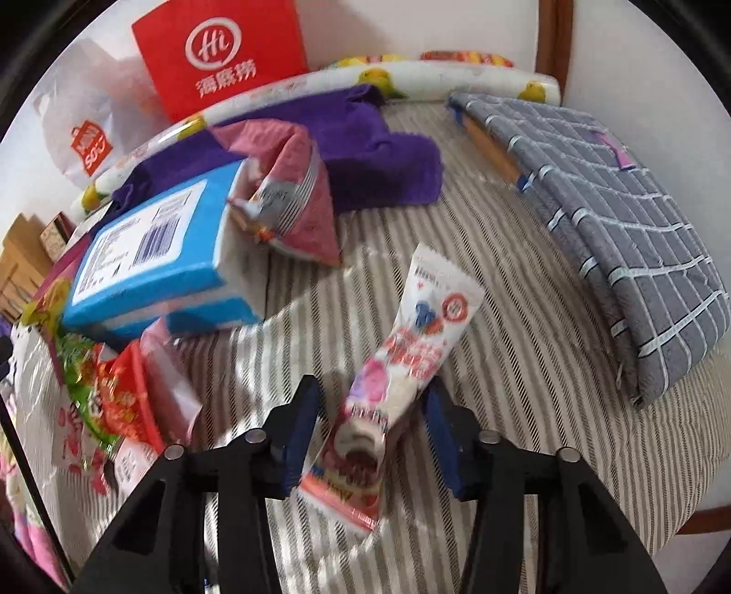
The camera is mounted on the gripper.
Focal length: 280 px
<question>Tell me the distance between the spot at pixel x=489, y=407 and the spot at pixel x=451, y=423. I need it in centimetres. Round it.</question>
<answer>roughly 5 cm</answer>
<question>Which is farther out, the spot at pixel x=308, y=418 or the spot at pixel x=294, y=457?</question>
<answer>the spot at pixel x=308, y=418</answer>
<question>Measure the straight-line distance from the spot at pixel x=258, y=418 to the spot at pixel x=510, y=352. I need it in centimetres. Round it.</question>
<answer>roughly 13 cm</answer>
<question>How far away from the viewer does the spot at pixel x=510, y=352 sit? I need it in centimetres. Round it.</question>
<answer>roughly 13 cm</answer>
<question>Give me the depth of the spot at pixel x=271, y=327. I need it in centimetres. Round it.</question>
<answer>roughly 15 cm</answer>
